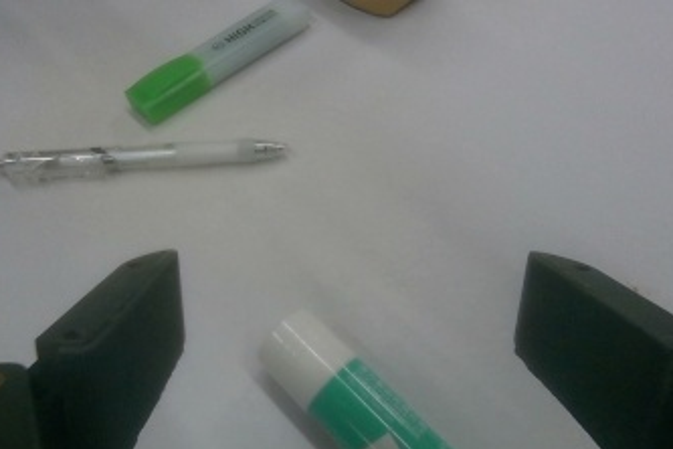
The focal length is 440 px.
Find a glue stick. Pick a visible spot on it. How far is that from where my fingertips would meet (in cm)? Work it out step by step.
Where the fingertips would meet: pixel (343, 268), depth ~ 11.2 cm
Glue stick: pixel (376, 411), depth ~ 13.4 cm
Forward = object depth - fingertip depth = 13.4 - 11.2 = 2.2 cm
Right of the fingertips ~ 1.2 cm
Down from the fingertips ~ 4.5 cm
Straight-line distance = sqrt(forward**2 + right**2 + down**2) = sqrt(2.2**2 + 1.2**2 + 4.5**2) = 5.2 cm
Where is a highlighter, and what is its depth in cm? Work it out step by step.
Pixel: (215, 59)
Edges: (208, 41), (230, 75)
Span in the image = sqrt((230 - 208)**2 + (75 - 41)**2) = 40 px
Physical span ~ 2.2 cm
Distance from the camera = focal length * physical span / span in the image = 440 * 2.2 / 40 = 24.2 cm
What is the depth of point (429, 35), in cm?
26.8
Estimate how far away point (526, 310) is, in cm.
8.9
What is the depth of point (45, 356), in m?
0.063
